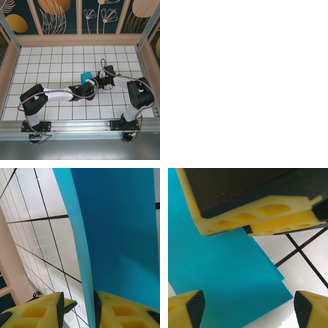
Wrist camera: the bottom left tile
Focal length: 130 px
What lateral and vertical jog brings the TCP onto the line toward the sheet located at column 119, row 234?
0.031 metres to the right; 0.038 metres up
